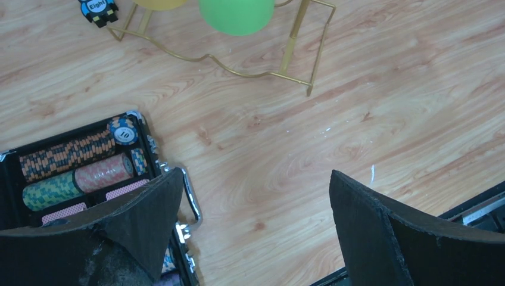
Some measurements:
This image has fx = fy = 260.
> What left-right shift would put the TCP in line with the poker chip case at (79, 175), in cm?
About 25 centimetres left.
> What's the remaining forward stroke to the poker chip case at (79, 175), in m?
0.11 metres forward.
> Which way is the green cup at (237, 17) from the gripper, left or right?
That's left.
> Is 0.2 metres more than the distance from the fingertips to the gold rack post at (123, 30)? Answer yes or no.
no
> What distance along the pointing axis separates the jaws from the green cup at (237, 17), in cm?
Roughly 17 centimetres ahead of the tips.
